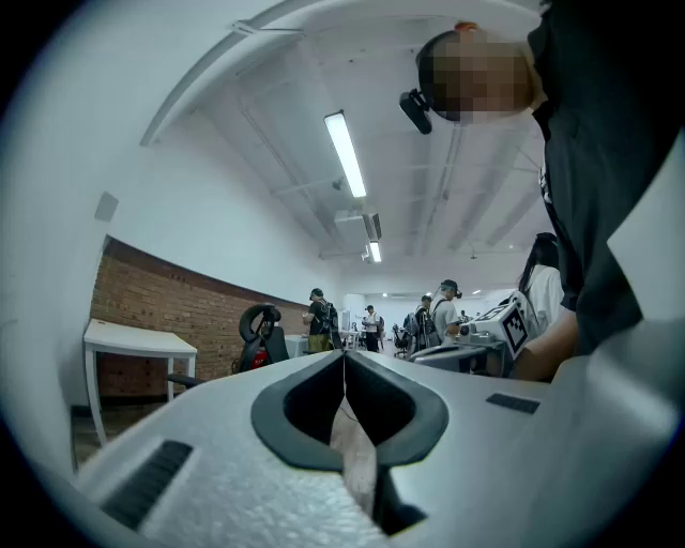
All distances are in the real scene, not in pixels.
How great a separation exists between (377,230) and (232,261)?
2470 millimetres

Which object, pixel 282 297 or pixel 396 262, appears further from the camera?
pixel 396 262

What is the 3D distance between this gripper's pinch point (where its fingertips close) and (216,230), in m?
2.185

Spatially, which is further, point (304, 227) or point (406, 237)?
point (406, 237)

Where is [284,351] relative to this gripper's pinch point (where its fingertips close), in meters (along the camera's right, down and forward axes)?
(-0.659, 0.864, 1.572)

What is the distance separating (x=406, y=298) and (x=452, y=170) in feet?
12.186

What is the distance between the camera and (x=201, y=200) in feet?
4.540

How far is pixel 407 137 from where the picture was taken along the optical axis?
5.793ft

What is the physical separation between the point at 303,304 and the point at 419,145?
3621 mm

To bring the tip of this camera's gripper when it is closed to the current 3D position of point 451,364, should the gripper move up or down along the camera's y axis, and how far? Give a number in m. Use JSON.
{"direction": "down", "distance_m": 0.060}

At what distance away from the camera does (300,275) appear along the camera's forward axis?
3.414m

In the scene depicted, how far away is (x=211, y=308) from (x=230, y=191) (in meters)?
1.515

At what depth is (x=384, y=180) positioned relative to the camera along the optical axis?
254.3 cm

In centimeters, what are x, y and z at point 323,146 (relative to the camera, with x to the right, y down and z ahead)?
(-24.2, -174.6, 191.0)

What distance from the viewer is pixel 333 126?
129.9 centimetres

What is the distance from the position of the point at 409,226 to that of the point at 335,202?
193.4 centimetres

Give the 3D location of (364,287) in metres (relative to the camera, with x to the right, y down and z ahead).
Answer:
(0.738, 0.504, 5.080)

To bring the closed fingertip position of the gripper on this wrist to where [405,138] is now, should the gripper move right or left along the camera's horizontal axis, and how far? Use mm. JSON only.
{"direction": "right", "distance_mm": 881}

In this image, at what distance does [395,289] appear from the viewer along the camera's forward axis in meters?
4.805

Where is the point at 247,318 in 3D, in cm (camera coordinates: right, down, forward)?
(-35.3, 17.8, 54.9)

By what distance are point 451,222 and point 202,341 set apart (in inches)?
202.35

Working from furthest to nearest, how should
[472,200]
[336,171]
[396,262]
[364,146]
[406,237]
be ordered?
[396,262] > [406,237] > [472,200] > [336,171] > [364,146]

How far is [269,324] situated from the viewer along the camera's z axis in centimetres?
71.7

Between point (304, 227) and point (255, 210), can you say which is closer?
point (255, 210)

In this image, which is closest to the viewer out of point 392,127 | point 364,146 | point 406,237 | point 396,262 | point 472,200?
point 392,127

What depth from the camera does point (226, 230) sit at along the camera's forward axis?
1.744 metres

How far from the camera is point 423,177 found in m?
2.392
